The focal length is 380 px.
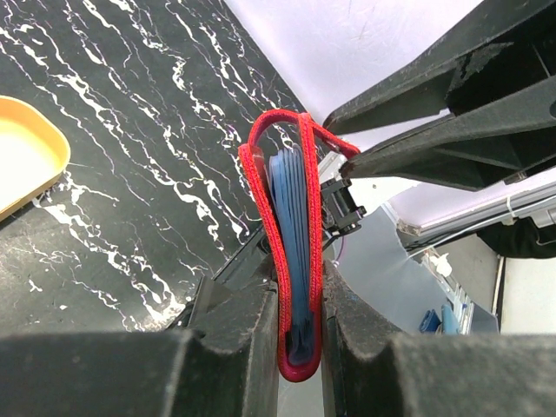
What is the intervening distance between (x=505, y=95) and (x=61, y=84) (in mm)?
519

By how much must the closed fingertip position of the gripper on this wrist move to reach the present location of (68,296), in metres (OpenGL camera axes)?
(-0.233, -0.076, -0.268)

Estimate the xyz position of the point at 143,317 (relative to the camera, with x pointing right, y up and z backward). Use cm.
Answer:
(-15.9, -13.0, -45.6)

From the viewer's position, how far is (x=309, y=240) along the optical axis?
10.9 centimetres

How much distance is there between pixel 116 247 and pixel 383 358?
477 mm

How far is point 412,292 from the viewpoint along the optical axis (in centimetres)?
82.6

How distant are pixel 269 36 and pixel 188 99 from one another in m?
0.28

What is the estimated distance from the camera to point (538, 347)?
0.03 metres

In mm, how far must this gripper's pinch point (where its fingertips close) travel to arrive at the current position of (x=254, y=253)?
450

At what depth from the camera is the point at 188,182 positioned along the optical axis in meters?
0.56

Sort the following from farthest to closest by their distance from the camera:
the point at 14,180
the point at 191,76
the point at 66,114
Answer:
the point at 191,76, the point at 66,114, the point at 14,180

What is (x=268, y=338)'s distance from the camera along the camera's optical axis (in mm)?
77

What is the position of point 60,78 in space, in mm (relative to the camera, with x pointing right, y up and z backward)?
(-278, 167, -500)

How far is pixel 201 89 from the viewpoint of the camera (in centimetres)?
64.8

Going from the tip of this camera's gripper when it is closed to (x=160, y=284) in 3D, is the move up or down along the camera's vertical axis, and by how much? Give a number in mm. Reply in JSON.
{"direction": "down", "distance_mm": 77}

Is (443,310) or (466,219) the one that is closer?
(466,219)

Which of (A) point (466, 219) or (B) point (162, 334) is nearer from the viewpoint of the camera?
(B) point (162, 334)

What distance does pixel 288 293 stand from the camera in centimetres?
10.7

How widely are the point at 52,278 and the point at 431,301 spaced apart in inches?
30.09

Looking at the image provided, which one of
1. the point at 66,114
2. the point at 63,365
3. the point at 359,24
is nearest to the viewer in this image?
the point at 63,365

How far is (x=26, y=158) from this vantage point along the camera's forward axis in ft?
1.43

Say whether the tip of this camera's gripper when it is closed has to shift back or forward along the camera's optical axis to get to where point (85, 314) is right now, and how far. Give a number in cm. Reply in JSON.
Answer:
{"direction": "forward", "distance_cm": 27.2}

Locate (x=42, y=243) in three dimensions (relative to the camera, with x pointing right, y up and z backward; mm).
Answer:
(-253, -38, -421)

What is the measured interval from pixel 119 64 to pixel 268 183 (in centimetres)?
54.5

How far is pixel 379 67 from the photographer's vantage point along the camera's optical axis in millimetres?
719

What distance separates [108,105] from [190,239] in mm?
214
